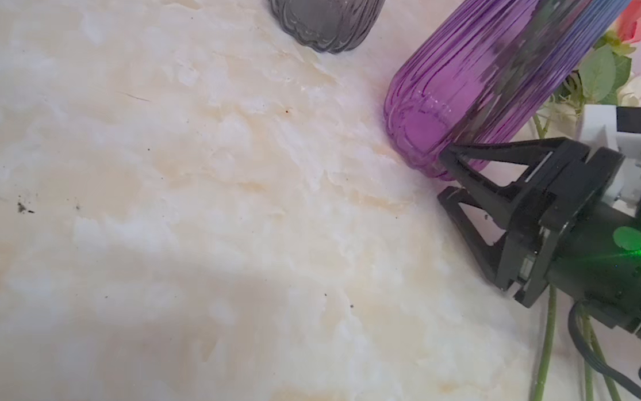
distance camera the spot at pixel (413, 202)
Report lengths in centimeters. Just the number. 32.0
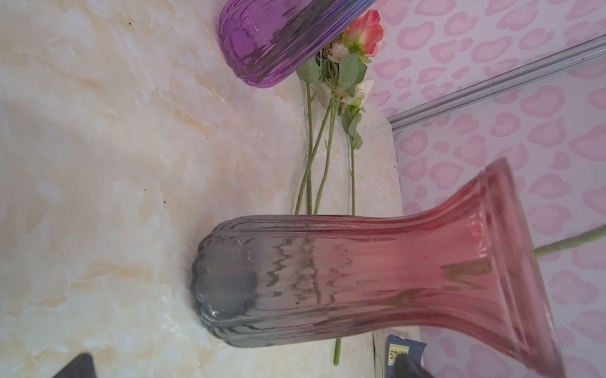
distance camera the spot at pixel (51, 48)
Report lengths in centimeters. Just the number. 18.6
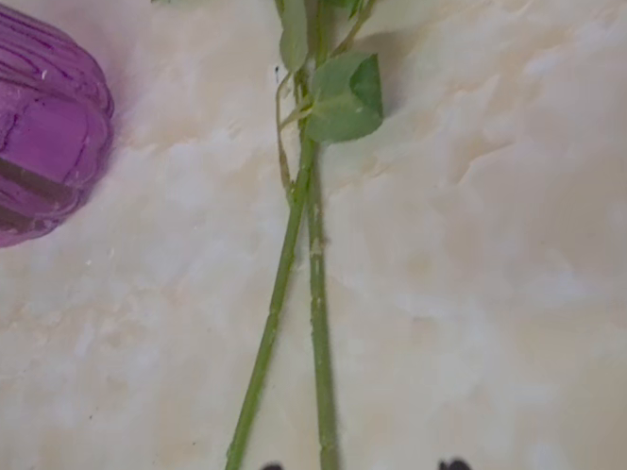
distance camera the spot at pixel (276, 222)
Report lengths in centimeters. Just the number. 27.4
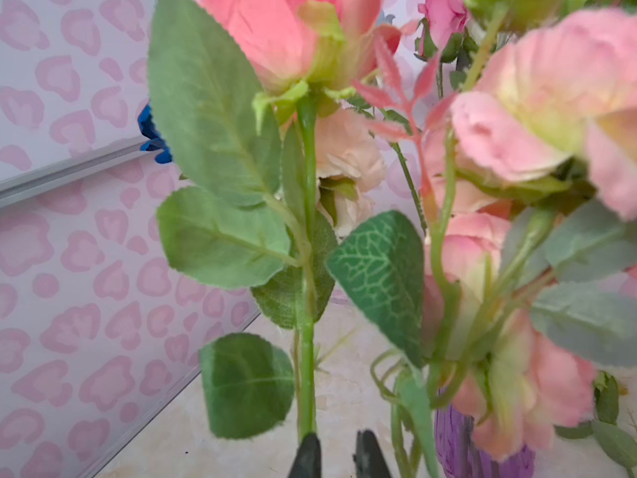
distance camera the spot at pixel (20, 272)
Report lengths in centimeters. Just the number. 55.2
